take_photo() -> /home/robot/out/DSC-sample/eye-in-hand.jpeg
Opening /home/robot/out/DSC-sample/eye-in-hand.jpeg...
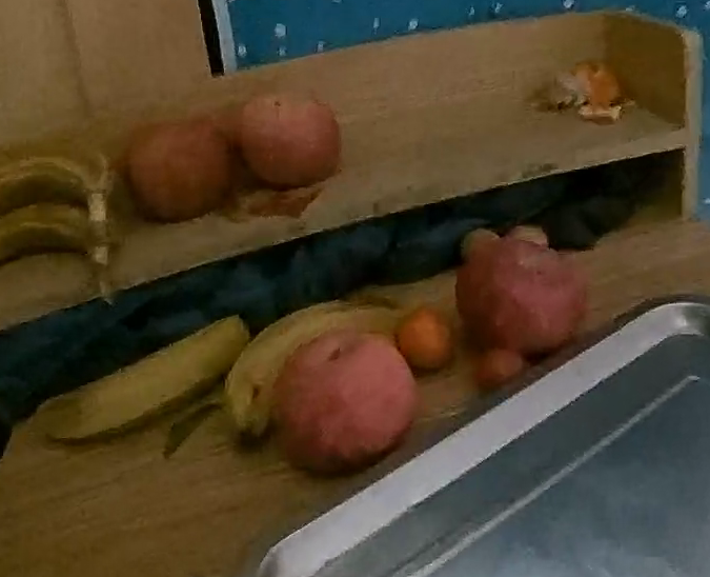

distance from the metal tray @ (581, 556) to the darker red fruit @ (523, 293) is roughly 14.1 centimetres
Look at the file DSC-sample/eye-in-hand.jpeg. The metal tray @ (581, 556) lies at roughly 28.9 centimetres from the camera.
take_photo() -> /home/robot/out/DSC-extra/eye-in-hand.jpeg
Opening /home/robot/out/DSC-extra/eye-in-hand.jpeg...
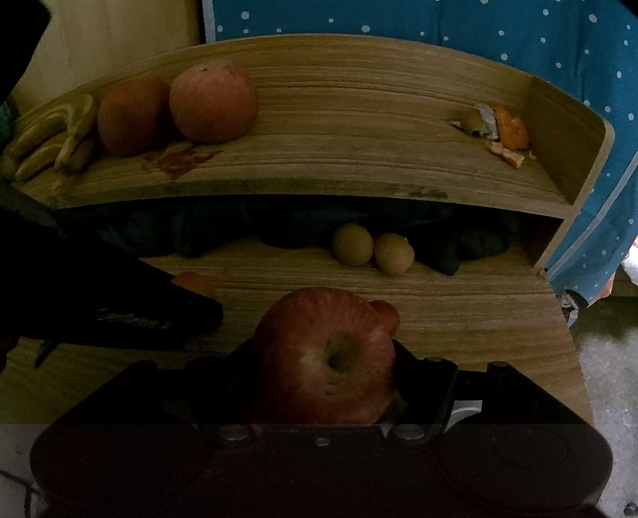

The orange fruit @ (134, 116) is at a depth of 15.7 centimetres.
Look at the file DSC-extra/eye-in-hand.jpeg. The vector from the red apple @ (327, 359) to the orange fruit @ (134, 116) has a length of 20.3 centimetres.
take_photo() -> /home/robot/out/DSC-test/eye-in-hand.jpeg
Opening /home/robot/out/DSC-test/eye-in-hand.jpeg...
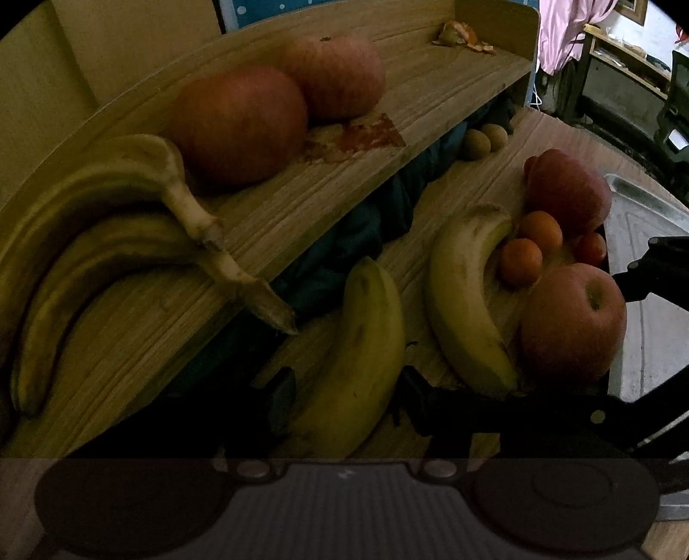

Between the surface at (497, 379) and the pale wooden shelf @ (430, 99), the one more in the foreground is the surface at (497, 379).
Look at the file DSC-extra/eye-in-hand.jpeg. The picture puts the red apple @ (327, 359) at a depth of 10.4 centimetres.
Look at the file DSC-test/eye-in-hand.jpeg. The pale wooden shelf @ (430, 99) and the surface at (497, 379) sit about 18.6 centimetres from each other.
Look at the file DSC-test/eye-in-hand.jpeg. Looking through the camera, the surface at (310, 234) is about 14.2 centimetres away.
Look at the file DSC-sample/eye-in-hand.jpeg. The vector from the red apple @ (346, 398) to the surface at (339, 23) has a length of 29.9 centimetres.
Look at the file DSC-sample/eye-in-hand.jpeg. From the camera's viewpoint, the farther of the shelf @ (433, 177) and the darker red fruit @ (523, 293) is the shelf.
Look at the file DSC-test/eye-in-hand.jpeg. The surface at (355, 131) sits 17.0 centimetres from the camera.
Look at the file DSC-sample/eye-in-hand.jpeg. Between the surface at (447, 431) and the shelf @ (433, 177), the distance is 18.7 centimetres.
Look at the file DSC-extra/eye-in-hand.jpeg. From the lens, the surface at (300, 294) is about 11.3 centimetres away.
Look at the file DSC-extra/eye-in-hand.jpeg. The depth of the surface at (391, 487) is 4.0 centimetres.
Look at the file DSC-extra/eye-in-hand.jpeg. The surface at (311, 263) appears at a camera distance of 20.5 centimetres.
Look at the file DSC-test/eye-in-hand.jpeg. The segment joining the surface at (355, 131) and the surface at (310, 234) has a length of 7.8 centimetres.
